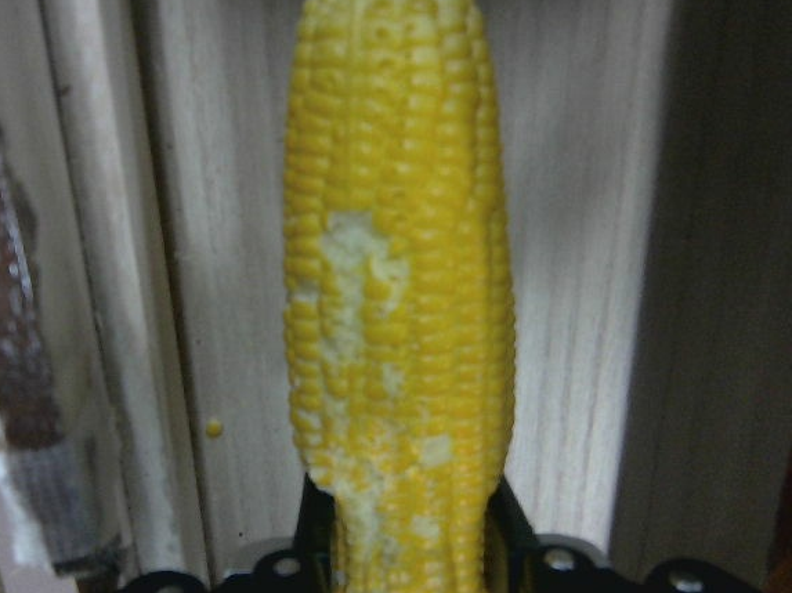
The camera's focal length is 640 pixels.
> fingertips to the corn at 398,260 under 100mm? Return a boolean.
true
